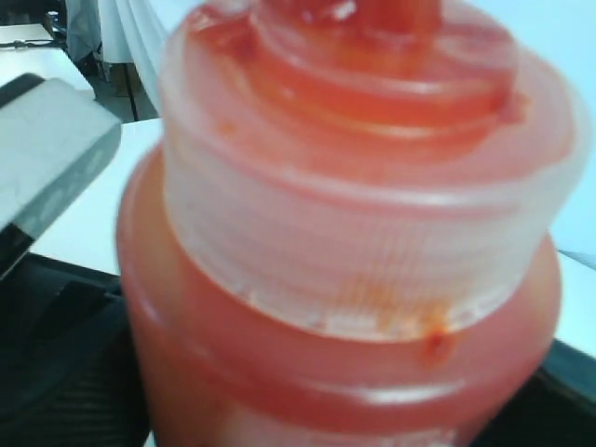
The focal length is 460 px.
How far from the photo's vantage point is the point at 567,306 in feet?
1.175

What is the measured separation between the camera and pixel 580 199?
1.315 feet

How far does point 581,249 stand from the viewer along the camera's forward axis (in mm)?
418

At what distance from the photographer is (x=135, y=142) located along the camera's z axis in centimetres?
60.6
